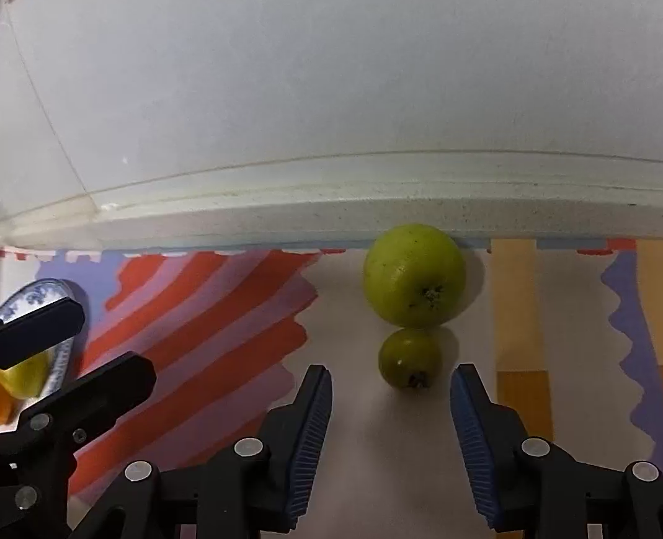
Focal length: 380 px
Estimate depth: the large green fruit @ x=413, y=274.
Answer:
Close to 16.2 cm.
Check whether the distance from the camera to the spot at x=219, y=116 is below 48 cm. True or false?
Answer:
True.
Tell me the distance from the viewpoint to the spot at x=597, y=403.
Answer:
Somewhere near 13.3 cm.
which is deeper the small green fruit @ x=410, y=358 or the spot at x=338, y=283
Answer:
The spot at x=338, y=283 sits farther back.
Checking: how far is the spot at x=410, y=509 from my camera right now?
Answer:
It's 12.9 cm away.
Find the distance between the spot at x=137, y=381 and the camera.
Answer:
11.8 cm from the camera.
